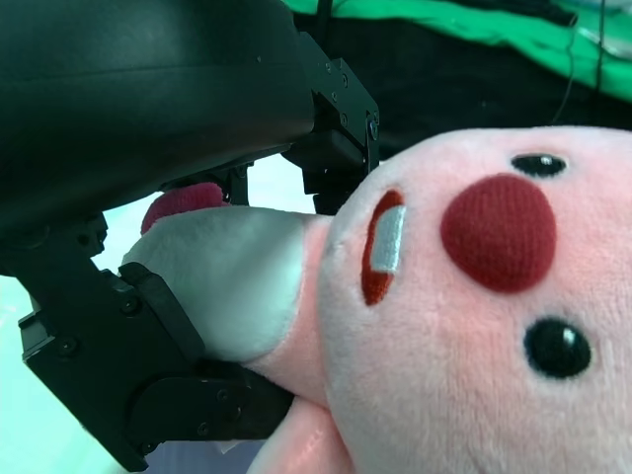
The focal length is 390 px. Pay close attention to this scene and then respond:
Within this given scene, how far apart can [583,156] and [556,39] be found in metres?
0.795

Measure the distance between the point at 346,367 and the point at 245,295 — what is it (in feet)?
0.090

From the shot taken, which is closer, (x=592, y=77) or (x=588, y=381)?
(x=588, y=381)

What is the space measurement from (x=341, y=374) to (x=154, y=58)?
0.065 m

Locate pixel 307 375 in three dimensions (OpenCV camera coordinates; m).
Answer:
(-0.003, 0.030, 0.085)

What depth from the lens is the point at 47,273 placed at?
0.228 feet

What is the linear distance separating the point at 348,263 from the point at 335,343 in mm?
16

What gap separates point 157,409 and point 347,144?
0.283 feet

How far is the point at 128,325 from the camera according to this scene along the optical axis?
78 millimetres

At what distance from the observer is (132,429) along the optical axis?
0.078 meters

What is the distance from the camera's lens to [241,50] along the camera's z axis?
7.3 centimetres

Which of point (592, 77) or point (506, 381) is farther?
point (592, 77)

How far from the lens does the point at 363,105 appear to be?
0.130 meters

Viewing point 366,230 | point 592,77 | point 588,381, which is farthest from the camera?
point 592,77

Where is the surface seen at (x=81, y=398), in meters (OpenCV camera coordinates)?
(-0.045, 0.030, 0.073)

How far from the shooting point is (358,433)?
2.87 inches

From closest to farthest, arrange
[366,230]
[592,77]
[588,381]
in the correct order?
[588,381], [366,230], [592,77]

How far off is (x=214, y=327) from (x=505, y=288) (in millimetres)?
61

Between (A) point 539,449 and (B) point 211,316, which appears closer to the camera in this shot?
(A) point 539,449

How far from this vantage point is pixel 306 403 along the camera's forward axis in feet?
0.292

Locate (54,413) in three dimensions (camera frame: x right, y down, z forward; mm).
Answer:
(-137, 91, 200)

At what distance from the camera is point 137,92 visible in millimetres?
61

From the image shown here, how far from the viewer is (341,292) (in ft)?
0.255
